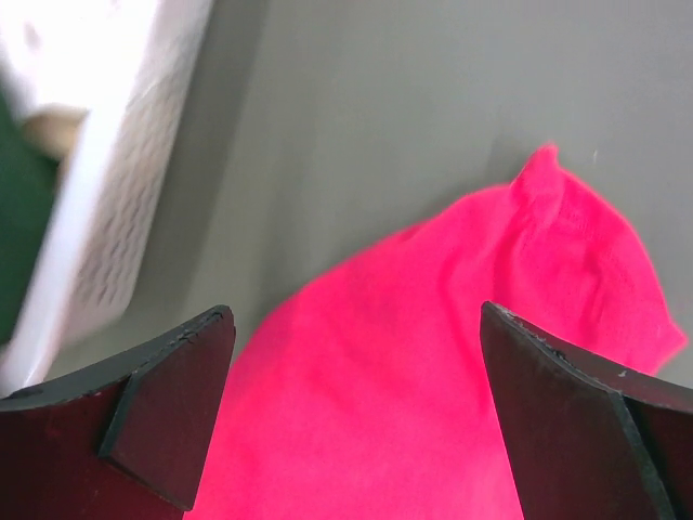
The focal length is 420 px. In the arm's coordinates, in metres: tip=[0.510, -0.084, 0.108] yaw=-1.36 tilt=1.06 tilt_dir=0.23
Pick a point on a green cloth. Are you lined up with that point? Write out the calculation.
Green cloth: pixel (27, 173)
Spot straight below the gripper: (362, 324)
Gap right in the picture ≈ -0.121 m
Gap up in the picture ≈ 0.052 m
Picture right, in the arm's axes = (cos(yaw), sin(yaw)) = (cos(-1.36), sin(-1.36)) = (0.209, -0.978)
Picture up, in the arm's axes = (-sin(yaw), cos(yaw)) = (0.978, 0.209)
Move = gap right × picture right + gap up × picture up = -0.121 × (0.209, -0.978) + 0.052 × (0.978, 0.209) = (0.026, 0.129) m
Target = tip + move = (0.510, -0.084) + (0.026, 0.129) = (0.536, 0.045) m
Distance to move = √(0.026² + 0.129²) = 0.132 m
Lined up (within 0.02 m)? 0.132 ≥ 0.02, so no
